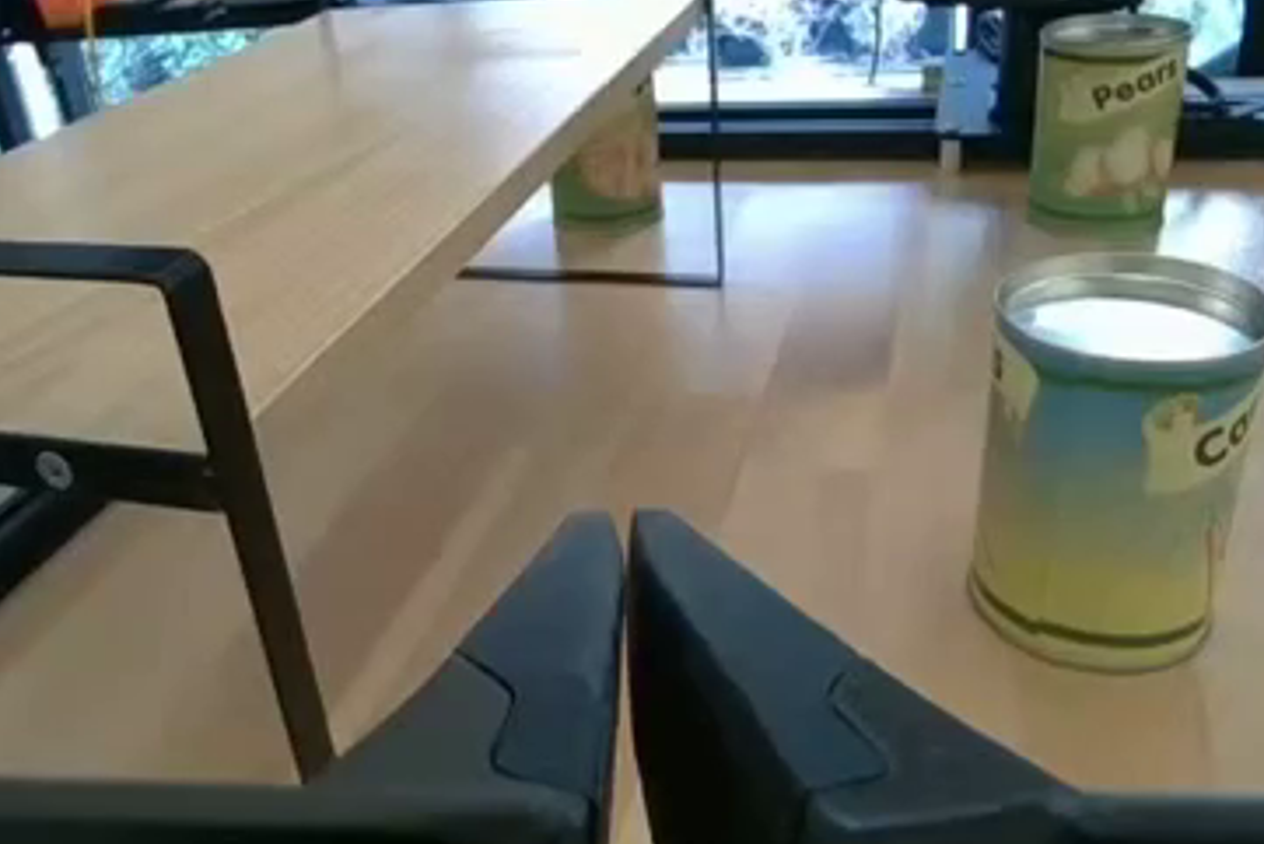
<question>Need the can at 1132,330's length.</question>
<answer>11.5 centimeters</answer>
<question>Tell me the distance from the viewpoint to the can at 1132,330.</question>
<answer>29.7 centimeters</answer>
